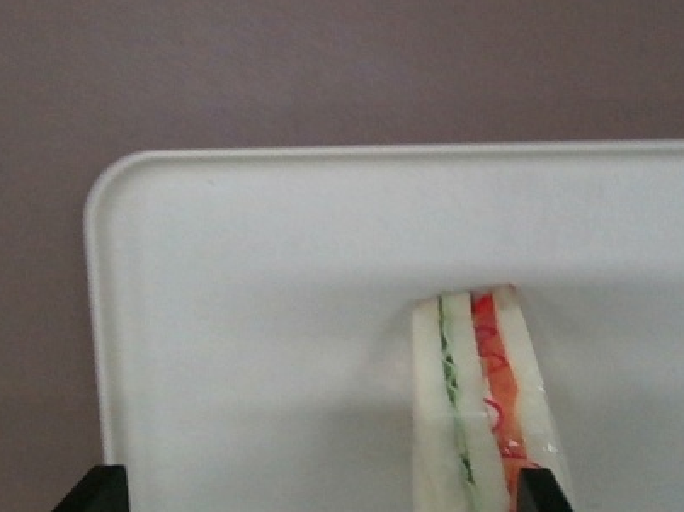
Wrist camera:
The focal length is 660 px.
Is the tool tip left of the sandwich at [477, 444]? yes
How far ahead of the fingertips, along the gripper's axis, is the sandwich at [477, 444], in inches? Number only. 1.7
